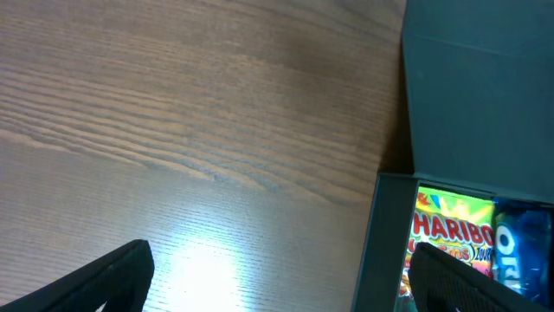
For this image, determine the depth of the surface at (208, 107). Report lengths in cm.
31.3 centimetres.
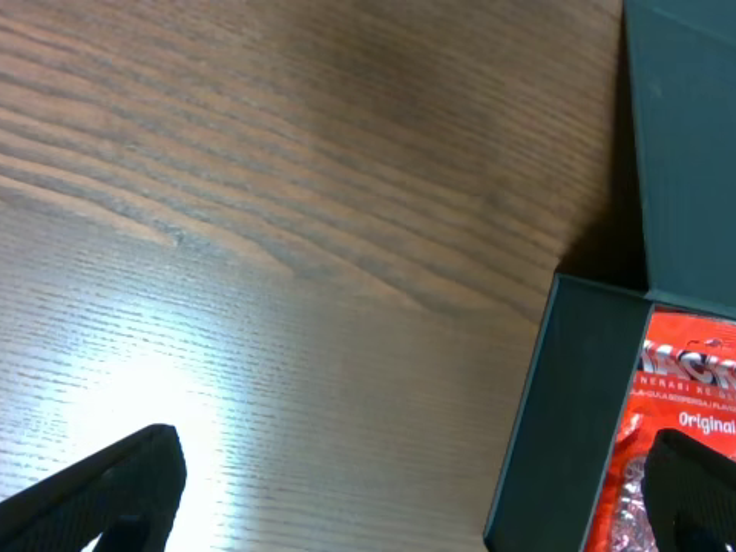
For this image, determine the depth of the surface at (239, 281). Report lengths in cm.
26.4 centimetres.
